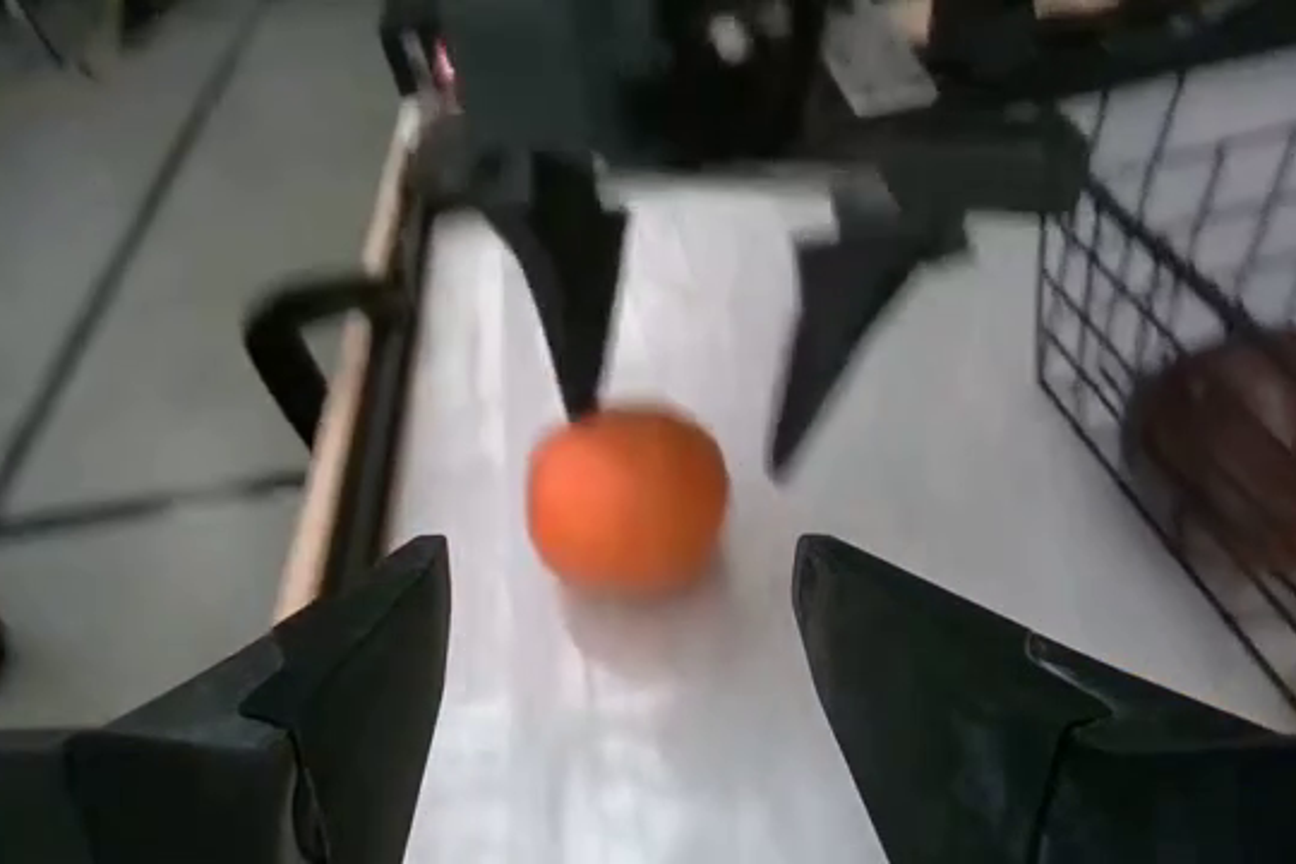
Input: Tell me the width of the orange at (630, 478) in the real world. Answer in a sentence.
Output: To grasp the orange at (630, 478), the gripper must open about 6.8 cm.
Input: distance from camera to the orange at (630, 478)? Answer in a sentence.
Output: Measured from the camera, the orange at (630, 478) is 25.5 cm away.
